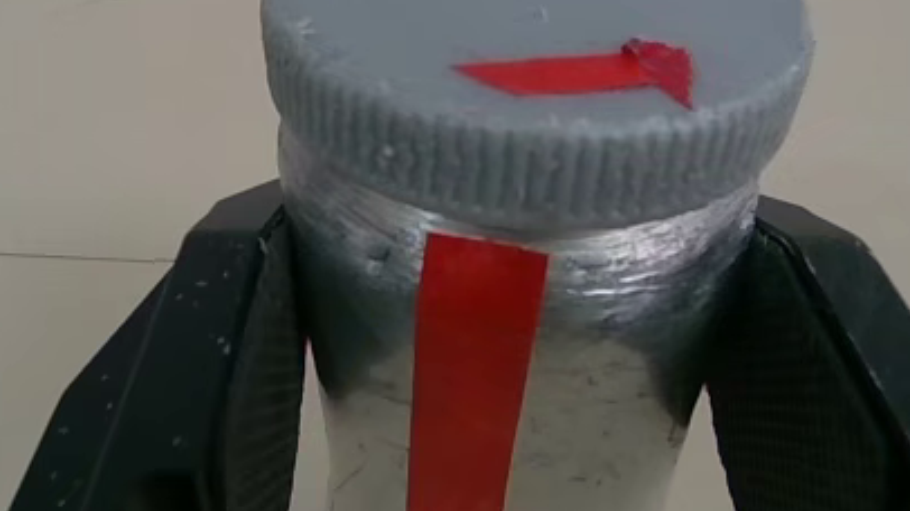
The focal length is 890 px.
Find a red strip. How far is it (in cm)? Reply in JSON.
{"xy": [644, 63], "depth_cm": 6.7}
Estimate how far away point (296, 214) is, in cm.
7.8
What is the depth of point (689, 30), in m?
0.071
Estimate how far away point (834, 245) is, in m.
0.075
